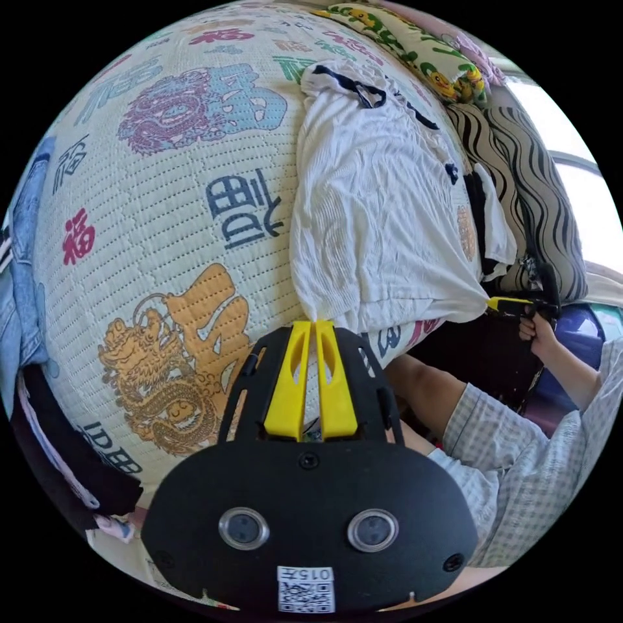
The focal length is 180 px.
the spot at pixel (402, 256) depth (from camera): 8.6 inches
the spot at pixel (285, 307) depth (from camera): 6.3 inches
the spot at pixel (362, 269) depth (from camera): 7.3 inches
